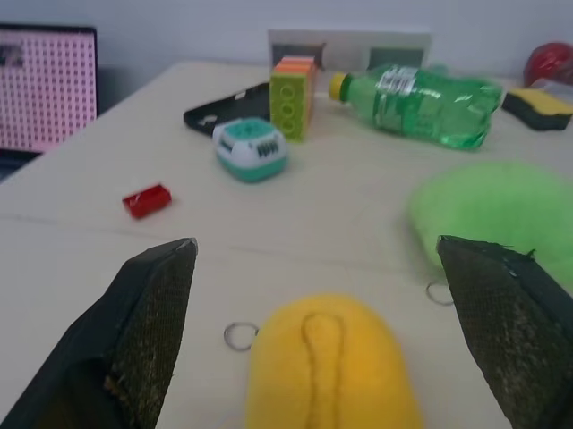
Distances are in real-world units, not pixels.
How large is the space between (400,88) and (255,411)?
1.044 ft

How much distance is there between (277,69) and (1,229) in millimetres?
275

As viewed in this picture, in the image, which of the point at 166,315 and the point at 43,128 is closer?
the point at 166,315

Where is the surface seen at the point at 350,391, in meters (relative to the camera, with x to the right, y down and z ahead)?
(0.021, 0.060, 0.121)

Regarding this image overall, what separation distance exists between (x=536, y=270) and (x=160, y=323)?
0.253 ft

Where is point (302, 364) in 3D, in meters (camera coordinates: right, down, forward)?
(0.005, 0.053, 0.127)

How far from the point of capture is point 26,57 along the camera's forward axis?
25.86 inches

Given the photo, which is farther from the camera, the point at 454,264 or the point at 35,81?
the point at 35,81

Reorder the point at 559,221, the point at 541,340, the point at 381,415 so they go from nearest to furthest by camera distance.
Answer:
the point at 541,340
the point at 381,415
the point at 559,221

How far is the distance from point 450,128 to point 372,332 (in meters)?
0.265

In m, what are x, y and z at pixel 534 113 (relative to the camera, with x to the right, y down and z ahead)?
(0.268, -0.112, 0.387)

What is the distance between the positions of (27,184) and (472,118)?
416 millimetres

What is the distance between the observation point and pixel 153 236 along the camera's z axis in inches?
10.42

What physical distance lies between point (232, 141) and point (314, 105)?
184mm

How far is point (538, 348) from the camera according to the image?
0.206 feet

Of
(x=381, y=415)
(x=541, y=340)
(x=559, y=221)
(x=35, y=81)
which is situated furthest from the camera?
(x=35, y=81)

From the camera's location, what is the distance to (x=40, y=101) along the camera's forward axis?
0.675m

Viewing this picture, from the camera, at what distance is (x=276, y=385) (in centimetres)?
12.3

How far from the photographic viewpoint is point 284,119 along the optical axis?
36.1 cm

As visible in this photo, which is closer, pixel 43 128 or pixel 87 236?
pixel 87 236

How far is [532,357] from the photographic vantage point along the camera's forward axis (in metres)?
0.065

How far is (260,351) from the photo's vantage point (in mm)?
139

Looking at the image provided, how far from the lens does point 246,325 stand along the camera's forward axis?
192 millimetres
